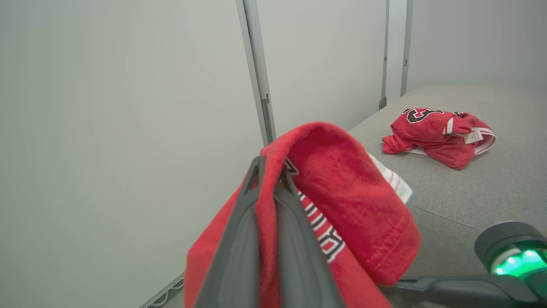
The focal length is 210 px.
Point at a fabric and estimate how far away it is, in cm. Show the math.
Location: (430, 128)
Opposite edges: (434, 159), (445, 111)
Size in pixels = √((445 - 434)² + (159 - 111)²) = 49 px
Real size ≈ 10.4 cm
Depth = focal length × real size / size in pixels = 210 × 10.4 / 49 = 44.6 cm
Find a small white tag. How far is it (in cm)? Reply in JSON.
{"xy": [473, 137], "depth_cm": 40.9}
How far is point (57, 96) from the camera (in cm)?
37.5
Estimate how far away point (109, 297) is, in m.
0.497
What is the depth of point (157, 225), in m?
0.552
